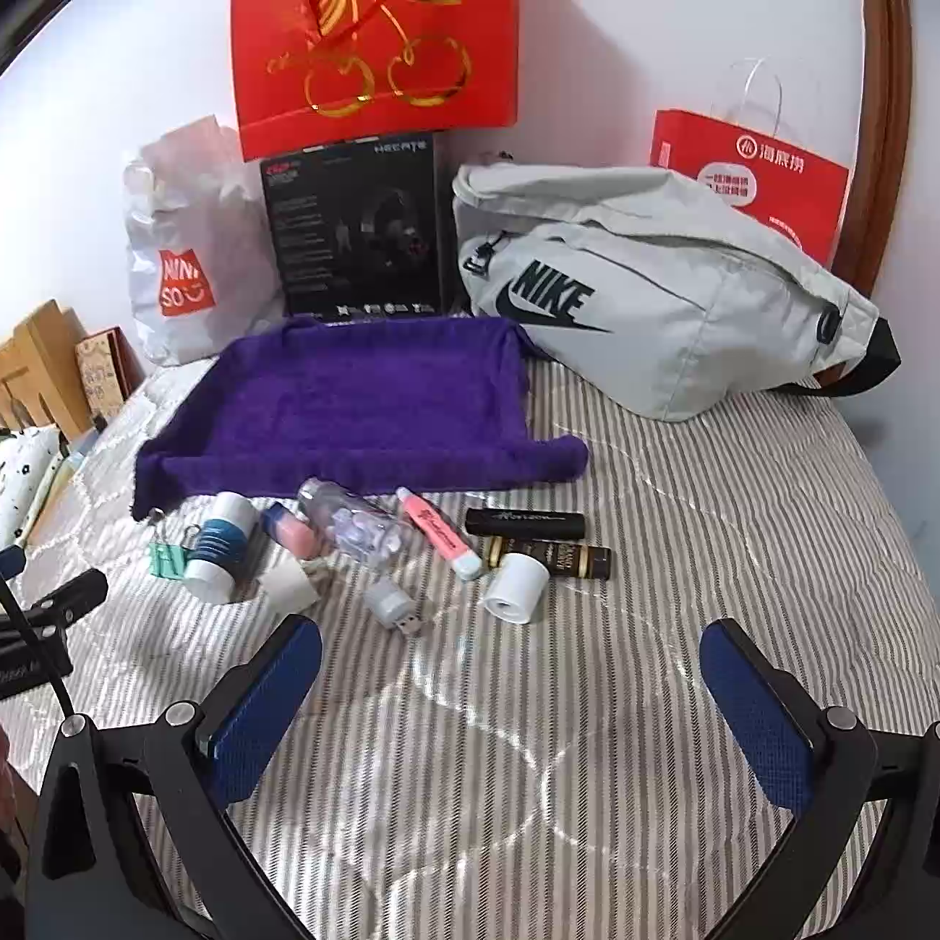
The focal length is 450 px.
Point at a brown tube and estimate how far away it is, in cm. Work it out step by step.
Pixel: (564, 560)
Endpoints: (486, 552), (611, 564)
Apparent span = sqrt((611 - 486)^2 + (564 - 552)^2) = 126 px
True span ≈ 8.0 cm
Depth = focal length * true span / apparent span = 450 * 8.0 / 126 = 28.6 cm
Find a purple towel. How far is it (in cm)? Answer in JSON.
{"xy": [383, 406], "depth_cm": 38.8}
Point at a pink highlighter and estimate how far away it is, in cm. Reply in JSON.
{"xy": [467, 566], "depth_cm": 27.2}
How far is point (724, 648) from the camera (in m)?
0.09
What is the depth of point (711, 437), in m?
0.37
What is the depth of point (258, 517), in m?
0.31
